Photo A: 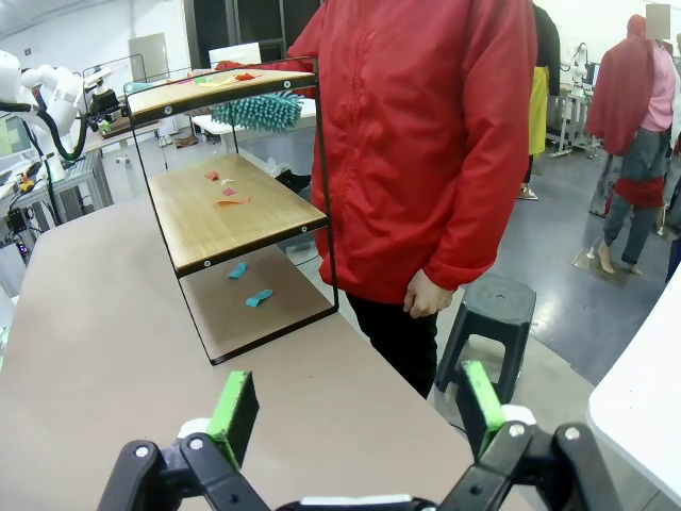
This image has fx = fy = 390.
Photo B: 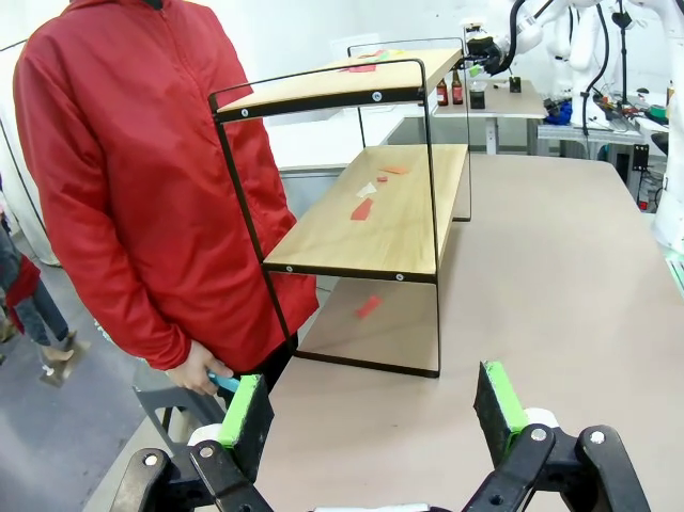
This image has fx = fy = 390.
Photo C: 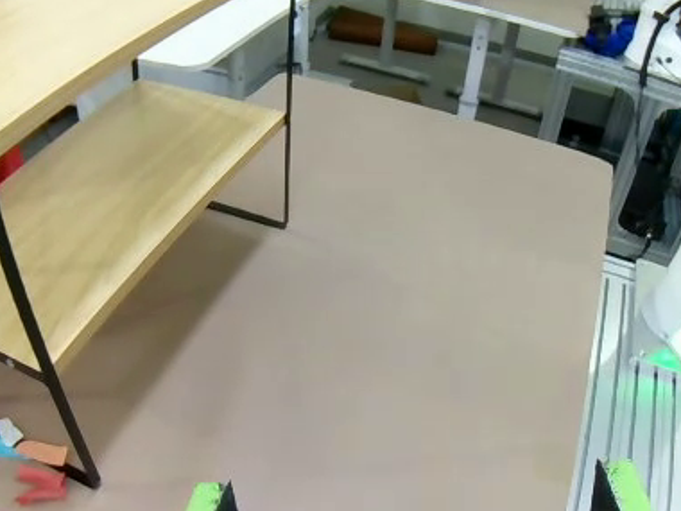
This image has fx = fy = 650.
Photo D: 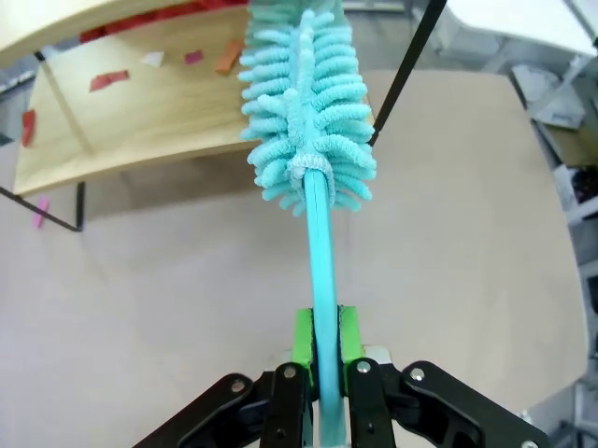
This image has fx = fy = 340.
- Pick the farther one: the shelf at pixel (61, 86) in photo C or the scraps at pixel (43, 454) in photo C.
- the scraps
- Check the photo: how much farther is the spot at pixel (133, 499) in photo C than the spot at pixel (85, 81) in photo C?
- 0.15 metres
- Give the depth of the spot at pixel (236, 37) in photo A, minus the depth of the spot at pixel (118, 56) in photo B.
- 5.70 metres
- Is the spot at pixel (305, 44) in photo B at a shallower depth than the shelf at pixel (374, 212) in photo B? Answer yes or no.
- no
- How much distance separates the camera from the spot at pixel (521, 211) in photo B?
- 0.76 metres
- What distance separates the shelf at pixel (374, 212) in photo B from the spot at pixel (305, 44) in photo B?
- 2.32 metres
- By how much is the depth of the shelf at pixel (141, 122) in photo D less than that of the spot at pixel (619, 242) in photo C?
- 1.82 metres
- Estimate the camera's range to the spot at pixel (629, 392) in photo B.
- 0.37 metres
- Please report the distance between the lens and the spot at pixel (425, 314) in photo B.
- 0.56 metres
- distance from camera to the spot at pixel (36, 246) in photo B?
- 2.90 metres
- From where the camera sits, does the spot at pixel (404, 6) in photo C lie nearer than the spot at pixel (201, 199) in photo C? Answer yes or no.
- no
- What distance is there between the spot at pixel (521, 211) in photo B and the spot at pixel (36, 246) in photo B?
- 3.99 metres
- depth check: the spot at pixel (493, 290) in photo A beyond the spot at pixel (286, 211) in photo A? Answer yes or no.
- yes
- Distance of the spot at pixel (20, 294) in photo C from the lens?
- 0.37 metres
